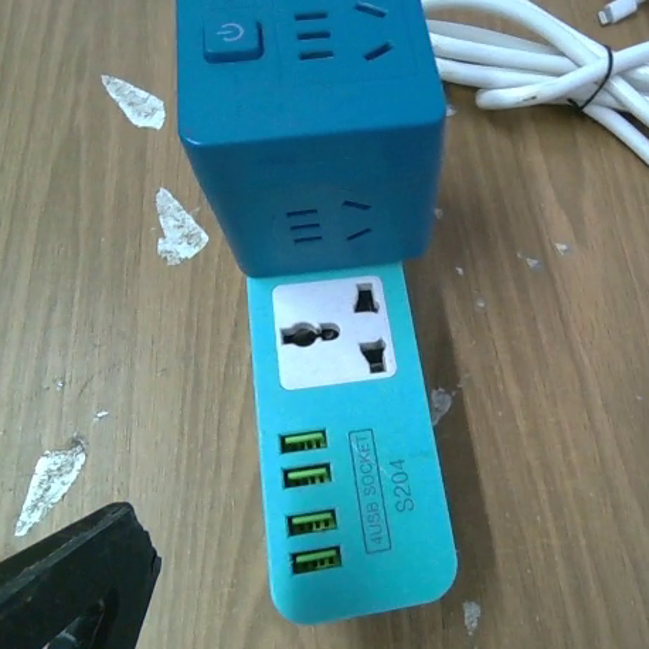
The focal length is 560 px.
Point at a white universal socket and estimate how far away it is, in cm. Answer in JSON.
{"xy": [316, 305], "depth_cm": 16.9}
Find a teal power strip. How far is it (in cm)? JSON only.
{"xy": [357, 520], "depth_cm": 14.6}
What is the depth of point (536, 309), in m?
0.21
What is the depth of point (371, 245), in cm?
16.3
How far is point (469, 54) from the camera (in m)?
0.22
